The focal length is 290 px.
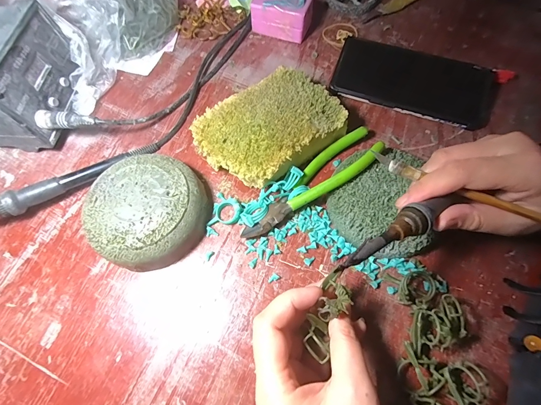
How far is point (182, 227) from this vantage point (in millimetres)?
250

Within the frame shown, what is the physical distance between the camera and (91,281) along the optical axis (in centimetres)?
26.3

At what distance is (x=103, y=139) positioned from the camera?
1.060ft

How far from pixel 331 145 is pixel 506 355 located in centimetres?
22.9

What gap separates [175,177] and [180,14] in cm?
26.6

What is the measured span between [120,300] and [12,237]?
0.424ft

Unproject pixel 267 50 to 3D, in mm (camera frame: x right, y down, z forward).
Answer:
(-4, -193, 372)

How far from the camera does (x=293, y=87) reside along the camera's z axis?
0.29 m

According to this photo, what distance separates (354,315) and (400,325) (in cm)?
3.8

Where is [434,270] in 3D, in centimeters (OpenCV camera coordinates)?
(14.4, 6.0, 25.8)

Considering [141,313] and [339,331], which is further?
[141,313]

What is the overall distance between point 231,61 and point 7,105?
0.23 metres

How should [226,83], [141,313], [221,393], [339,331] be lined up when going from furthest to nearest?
1. [226,83]
2. [141,313]
3. [221,393]
4. [339,331]

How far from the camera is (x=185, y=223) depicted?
252mm

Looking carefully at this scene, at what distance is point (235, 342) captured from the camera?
240 mm

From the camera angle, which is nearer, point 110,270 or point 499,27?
point 110,270

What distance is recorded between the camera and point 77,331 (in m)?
0.25

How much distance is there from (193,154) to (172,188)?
6.6cm

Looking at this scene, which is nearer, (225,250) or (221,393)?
(221,393)

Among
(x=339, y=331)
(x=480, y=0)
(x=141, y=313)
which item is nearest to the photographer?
(x=339, y=331)

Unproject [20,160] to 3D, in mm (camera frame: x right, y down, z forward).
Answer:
(-268, -45, 315)

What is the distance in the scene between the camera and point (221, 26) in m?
0.39

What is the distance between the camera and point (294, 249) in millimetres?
270
